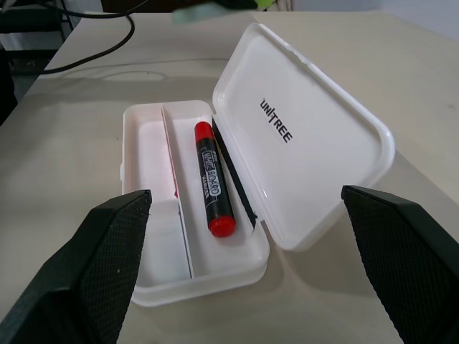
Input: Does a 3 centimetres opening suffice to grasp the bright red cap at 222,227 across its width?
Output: yes
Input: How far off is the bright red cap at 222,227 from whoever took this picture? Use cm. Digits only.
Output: 15.9
